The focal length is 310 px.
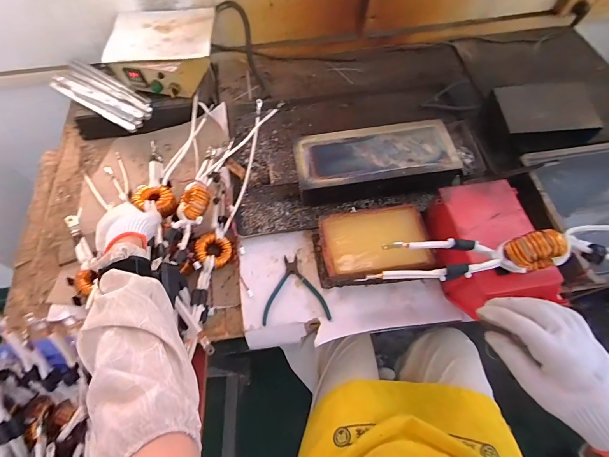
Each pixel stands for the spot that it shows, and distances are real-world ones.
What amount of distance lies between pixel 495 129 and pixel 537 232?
0.43m

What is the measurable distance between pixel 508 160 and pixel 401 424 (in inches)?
25.11

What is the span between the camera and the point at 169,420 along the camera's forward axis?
0.861 ft

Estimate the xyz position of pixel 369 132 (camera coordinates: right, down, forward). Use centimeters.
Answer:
(14.6, -21.8, 70.3)

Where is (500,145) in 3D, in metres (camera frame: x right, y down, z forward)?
(0.479, -0.202, 0.759)

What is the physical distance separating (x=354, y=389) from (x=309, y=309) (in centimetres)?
16.8

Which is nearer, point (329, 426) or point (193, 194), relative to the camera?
point (329, 426)

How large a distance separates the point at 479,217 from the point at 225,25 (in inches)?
35.50

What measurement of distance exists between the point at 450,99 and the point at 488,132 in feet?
0.46

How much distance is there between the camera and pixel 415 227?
1.960 feet

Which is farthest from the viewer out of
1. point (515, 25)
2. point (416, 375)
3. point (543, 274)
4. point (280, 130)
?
point (515, 25)

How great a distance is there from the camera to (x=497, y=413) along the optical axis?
0.54m

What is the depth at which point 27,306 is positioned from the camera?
0.64 m

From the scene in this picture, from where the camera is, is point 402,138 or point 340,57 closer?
point 402,138

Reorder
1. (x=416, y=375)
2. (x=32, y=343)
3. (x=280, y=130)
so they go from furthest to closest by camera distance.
(x=280, y=130) → (x=416, y=375) → (x=32, y=343)

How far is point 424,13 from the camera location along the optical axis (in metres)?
0.90

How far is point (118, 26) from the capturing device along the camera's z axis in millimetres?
785

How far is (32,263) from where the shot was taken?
0.68 metres

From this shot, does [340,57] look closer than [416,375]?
No

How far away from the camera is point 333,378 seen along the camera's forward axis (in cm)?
67.3

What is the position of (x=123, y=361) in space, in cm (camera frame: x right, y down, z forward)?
(-17.3, 12.7, 29.6)

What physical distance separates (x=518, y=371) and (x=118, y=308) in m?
0.42

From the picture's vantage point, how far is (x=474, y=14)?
0.97 metres
